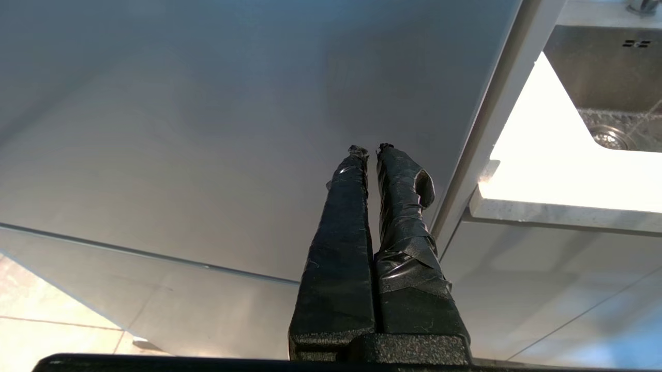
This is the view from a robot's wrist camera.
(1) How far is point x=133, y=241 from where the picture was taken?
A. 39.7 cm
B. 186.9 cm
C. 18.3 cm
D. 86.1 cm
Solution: A
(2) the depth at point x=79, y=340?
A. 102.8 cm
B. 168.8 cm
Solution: A
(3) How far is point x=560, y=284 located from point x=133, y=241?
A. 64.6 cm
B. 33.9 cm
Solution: A
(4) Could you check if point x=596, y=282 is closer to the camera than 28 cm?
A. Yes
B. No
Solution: B
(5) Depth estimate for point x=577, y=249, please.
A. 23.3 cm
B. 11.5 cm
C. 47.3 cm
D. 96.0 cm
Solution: C
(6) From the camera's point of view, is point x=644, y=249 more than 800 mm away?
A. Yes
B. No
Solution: B
